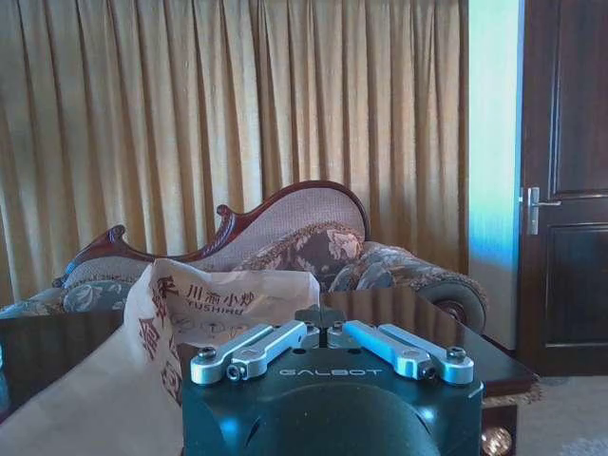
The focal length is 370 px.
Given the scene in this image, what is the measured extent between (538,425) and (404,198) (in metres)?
1.614

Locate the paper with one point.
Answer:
[143, 361]

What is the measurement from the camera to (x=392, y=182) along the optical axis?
108.16 inches

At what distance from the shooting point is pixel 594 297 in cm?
188.8

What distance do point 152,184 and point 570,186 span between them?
7.955ft

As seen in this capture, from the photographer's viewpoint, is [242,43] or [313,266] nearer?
[313,266]

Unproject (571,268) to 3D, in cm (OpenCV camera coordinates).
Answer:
(137.9, 19.3, 187.4)

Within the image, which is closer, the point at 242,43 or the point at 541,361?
the point at 541,361

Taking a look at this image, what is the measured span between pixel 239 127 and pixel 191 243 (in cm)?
85.8

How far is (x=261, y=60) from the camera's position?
2.492 meters

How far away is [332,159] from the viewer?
8.736 feet

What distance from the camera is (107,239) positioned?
77.25 inches

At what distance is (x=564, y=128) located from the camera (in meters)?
1.794

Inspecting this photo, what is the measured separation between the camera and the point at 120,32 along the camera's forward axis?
234.1cm

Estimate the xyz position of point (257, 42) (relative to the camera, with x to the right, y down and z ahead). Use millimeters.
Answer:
(-281, -1257, 2471)

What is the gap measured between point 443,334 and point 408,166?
2231mm

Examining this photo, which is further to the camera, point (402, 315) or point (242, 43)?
point (242, 43)

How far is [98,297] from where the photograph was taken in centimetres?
169.9
